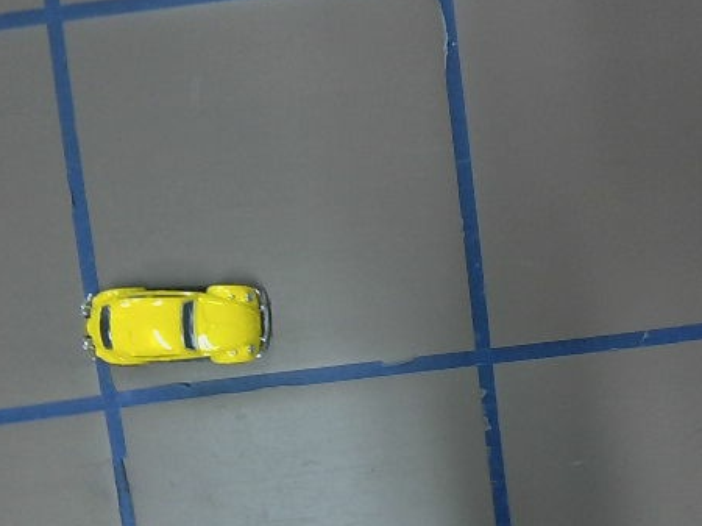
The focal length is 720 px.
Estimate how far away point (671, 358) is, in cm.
45.5
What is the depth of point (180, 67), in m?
0.445
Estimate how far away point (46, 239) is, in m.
0.457
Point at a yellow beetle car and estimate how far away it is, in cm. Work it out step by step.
Pixel: (136, 325)
Opposite edges: (86, 326), (269, 323)
Size in pixels = sqrt((269 - 86)^2 + (326 - 323)^2) = 183 px
Real size: about 10.9 cm
Distance from the camera = focal length * real size / size in pixels = 720 * 10.9 / 183 = 42.9 cm
